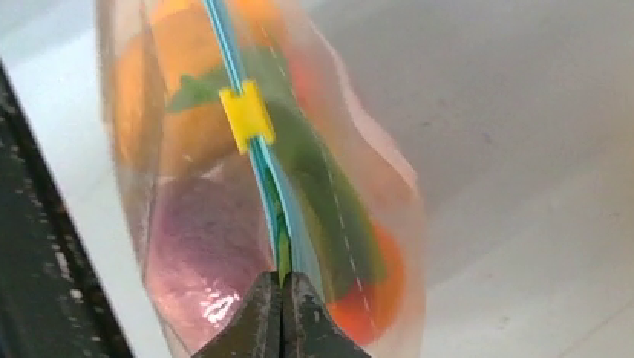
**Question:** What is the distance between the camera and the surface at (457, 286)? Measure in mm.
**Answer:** approximately 360 millimeters

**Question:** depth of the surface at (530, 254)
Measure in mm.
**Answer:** approximately 362 millimeters

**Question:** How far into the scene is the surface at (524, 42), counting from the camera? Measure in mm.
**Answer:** approximately 420 millimeters

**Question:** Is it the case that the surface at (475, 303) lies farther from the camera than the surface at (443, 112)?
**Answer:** no

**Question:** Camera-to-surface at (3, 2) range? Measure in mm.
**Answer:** approximately 520 millimeters

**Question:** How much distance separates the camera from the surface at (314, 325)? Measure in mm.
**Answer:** approximately 106 millimeters

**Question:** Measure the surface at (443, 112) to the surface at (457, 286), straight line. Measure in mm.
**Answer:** approximately 110 millimeters

